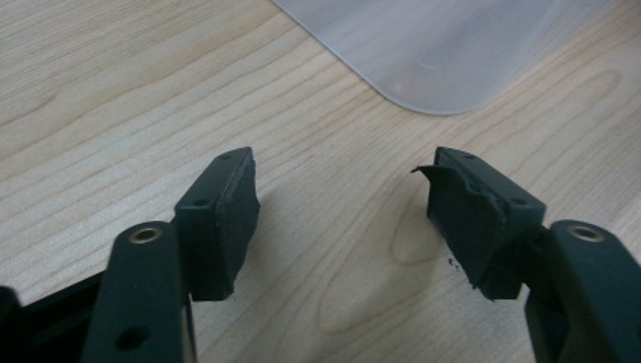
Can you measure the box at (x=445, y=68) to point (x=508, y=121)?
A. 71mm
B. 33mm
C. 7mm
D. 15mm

B

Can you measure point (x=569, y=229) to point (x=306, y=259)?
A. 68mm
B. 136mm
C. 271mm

A

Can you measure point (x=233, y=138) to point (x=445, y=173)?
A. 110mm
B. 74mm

B

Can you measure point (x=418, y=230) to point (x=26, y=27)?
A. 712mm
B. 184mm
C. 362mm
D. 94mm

B

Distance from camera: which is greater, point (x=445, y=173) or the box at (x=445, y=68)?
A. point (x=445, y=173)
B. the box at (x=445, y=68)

B

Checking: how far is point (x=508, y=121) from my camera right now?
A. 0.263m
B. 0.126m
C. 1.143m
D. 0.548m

B

